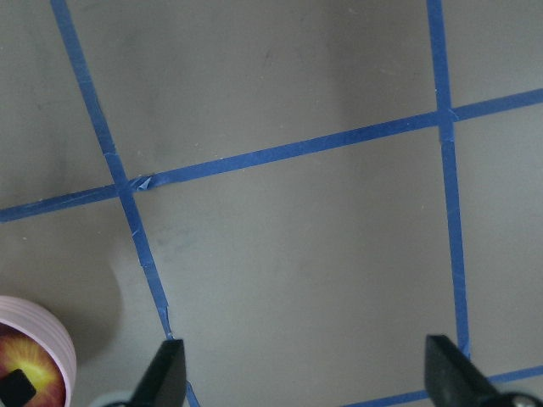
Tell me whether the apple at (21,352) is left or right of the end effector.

My answer: left.

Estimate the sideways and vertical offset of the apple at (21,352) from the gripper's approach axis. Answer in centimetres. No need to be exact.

Move 18 cm to the left and 5 cm down.

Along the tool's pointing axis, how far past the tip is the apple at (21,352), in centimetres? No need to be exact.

Estimated 10 cm.

